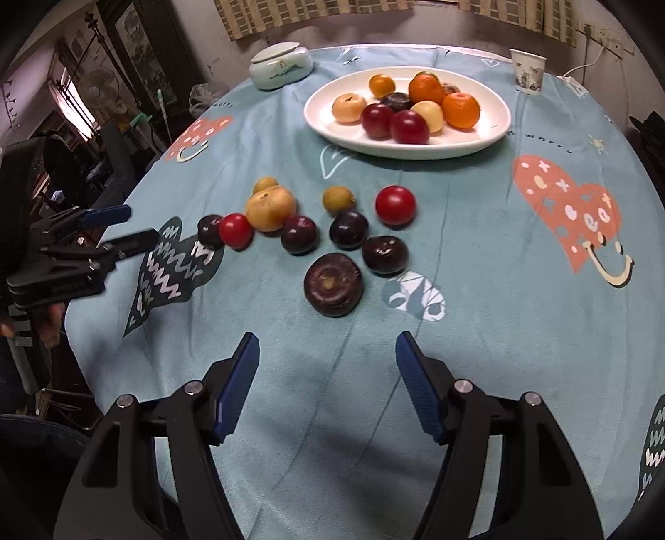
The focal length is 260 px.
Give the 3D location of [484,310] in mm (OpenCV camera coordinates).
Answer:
(105, 26, 149)

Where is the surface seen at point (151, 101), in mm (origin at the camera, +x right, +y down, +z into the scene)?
(-1209, -1159, 1121)

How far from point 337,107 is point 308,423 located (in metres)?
0.310

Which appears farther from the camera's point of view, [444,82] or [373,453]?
[444,82]

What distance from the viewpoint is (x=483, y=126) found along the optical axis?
22.1 centimetres

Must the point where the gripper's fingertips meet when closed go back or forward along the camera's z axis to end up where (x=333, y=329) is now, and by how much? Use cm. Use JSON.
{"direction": "forward", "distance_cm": 3.9}

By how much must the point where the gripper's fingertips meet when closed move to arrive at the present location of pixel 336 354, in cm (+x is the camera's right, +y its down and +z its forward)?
(0.4, 1.7, 3.0)

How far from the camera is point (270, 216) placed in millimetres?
201

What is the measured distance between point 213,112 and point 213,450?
1.846 feet

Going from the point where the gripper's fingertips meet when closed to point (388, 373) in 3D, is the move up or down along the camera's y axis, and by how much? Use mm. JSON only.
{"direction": "down", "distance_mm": 26}

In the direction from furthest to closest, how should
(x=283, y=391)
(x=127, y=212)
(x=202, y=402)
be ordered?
(x=127, y=212)
(x=283, y=391)
(x=202, y=402)

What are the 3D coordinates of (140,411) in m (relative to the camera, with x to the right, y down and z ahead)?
(-0.065, 0.048, 0.060)

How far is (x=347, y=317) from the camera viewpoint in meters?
0.170

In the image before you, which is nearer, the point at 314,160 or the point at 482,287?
the point at 482,287

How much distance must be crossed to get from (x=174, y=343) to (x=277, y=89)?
1.621 ft

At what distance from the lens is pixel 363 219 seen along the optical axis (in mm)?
186

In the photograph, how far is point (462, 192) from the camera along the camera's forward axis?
192 mm

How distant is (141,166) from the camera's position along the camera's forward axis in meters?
1.858

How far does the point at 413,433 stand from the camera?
124 millimetres

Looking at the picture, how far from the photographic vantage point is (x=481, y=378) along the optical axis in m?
0.129

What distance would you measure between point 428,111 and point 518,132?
134 mm

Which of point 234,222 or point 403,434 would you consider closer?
point 403,434

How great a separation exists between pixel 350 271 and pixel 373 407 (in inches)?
3.47

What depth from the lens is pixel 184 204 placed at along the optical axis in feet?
0.917

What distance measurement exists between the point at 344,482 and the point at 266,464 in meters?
0.052

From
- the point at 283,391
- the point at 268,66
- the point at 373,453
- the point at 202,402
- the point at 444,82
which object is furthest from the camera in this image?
the point at 268,66

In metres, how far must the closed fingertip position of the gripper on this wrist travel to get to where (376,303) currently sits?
0.054
